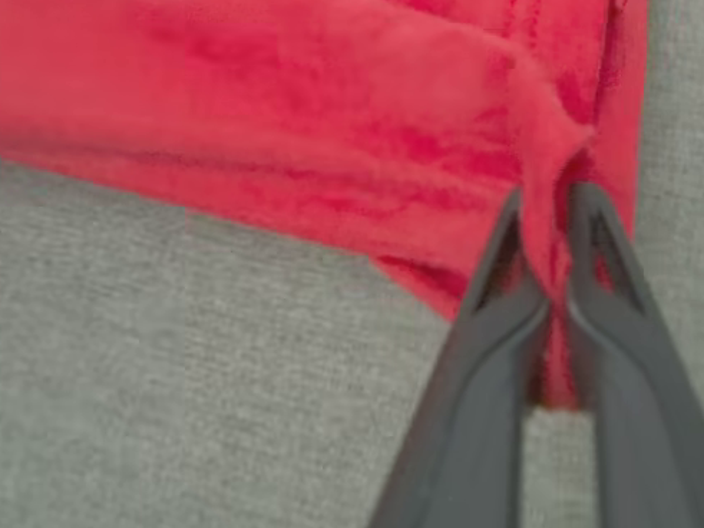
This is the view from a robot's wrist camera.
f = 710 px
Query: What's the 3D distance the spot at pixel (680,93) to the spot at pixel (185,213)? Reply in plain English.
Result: In the real scene, the spot at pixel (680,93) and the spot at pixel (185,213) are separated by 12.2 centimetres, point to point.
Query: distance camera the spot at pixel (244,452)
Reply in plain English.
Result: Looking through the camera, the spot at pixel (244,452) is about 16.6 centimetres away.
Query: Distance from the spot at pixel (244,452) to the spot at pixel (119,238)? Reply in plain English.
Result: The distance separating the spot at pixel (119,238) and the spot at pixel (244,452) is roughly 5.9 centimetres.
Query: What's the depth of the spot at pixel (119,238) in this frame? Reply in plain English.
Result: The z-distance from the camera to the spot at pixel (119,238) is 18.6 centimetres.
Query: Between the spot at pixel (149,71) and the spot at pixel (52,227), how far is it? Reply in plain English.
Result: The spot at pixel (52,227) and the spot at pixel (149,71) sit about 4.4 centimetres from each other.
